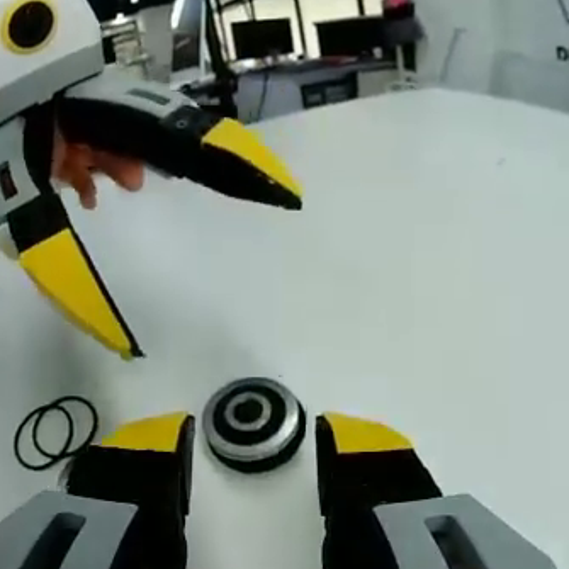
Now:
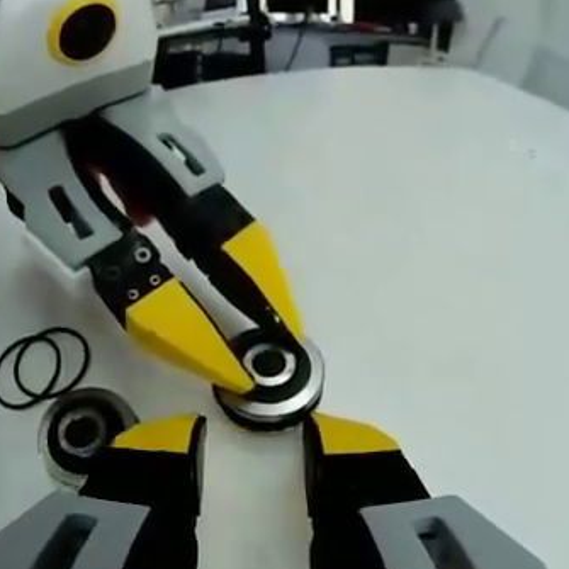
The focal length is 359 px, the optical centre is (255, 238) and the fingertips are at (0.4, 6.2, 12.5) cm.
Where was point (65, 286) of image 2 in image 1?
[72, 359]
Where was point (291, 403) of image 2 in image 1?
[271, 442]
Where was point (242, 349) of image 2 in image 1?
[224, 399]
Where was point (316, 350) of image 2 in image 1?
[293, 394]
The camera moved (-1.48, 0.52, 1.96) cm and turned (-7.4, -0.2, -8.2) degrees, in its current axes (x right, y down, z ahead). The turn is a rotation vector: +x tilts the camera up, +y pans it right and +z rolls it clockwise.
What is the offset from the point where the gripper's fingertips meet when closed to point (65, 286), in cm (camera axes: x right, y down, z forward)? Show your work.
In image 1: (72, 359)
Lens distortion: too large to triangulate
Estimated depth ~ 19.2 cm
Right of the camera ~ -11.4 cm
Down from the camera ~ 2.8 cm
Offset = (right, down, depth) - fingertips = (-11.4, 2.8, 19.2) - (0.4, 6.2, 12.5) = (-11.8, -3.4, 6.7) cm
Between the fingers? no
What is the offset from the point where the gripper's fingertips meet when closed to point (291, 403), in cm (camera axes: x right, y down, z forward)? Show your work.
In image 1: (271, 442)
Lens distortion: too large to triangulate
Estimated depth ~ 11.6 cm
Right of the camera ~ 1.3 cm
Down from the camera ~ 5.8 cm
Offset = (right, down, depth) - fingertips = (1.3, 5.8, 11.6) - (0.4, 6.2, 12.5) = (0.9, -0.4, -0.9) cm
Between the fingers? yes
